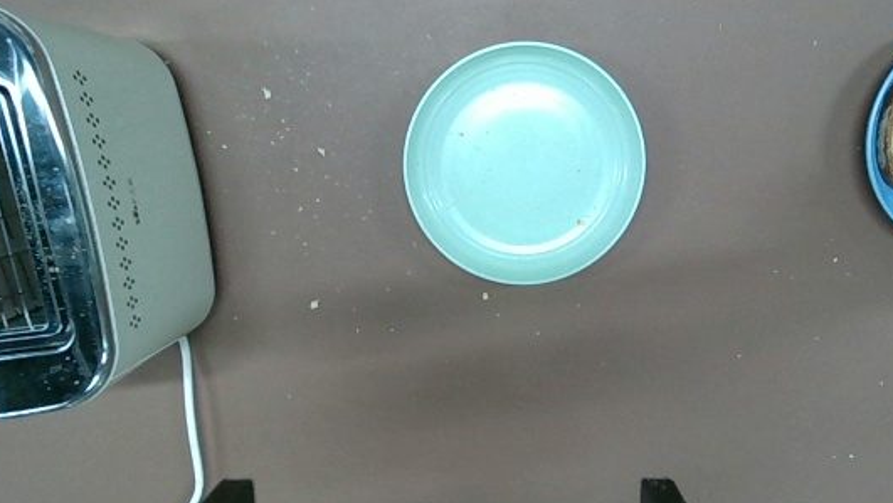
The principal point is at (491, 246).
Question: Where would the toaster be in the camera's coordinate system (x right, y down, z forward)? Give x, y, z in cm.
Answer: (-24.6, 1.0, 38.6)

